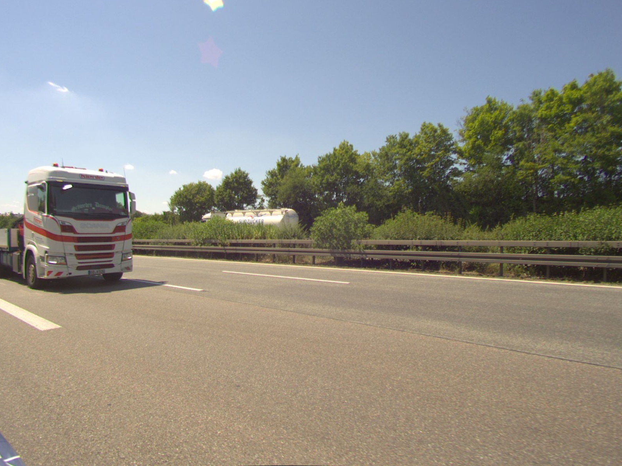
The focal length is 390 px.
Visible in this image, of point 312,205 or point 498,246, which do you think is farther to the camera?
point 312,205

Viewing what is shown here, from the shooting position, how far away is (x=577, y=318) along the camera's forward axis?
22.1ft

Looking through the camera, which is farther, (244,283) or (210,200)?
(210,200)

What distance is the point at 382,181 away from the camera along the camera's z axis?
44.6 metres

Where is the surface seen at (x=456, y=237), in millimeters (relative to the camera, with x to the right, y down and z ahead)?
(5409, 148, 14828)

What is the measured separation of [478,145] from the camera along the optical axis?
124ft

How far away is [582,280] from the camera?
39.3 feet

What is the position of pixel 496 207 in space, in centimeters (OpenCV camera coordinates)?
(1803, -242, 3908)

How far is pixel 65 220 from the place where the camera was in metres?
12.2

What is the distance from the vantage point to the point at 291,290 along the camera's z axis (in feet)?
33.6

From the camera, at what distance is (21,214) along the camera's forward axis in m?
11.6

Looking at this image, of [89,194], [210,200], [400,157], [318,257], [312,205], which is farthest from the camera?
[210,200]

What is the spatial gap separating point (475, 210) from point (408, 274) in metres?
26.4

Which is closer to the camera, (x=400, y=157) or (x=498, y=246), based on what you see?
(x=498, y=246)

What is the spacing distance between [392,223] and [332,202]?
29653 mm

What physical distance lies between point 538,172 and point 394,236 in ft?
83.2

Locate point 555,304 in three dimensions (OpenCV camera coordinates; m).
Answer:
(4.86, 1.38, 8.05)

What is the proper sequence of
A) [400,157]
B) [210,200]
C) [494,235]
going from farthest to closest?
1. [210,200]
2. [400,157]
3. [494,235]

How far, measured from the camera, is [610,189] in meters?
32.8

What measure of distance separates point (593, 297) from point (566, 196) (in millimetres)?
33367

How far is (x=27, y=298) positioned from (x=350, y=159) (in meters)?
39.9

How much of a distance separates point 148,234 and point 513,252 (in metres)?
25.9

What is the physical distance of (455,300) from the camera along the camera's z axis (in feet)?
27.5
